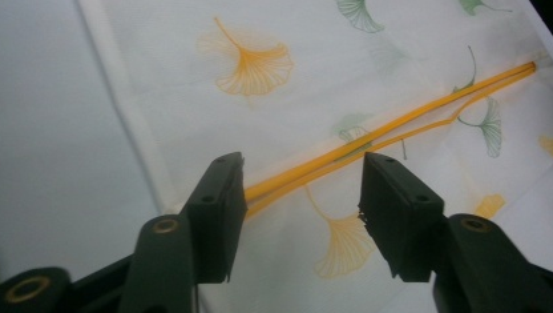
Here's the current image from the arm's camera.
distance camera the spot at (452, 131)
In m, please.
Around 0.230 m.
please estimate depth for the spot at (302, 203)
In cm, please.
Around 16.7 cm.
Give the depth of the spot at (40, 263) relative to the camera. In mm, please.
Around 120 mm.
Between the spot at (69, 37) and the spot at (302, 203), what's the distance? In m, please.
Around 0.152 m.
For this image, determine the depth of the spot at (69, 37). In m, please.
Around 0.147 m.
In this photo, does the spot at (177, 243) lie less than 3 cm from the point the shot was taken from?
No.
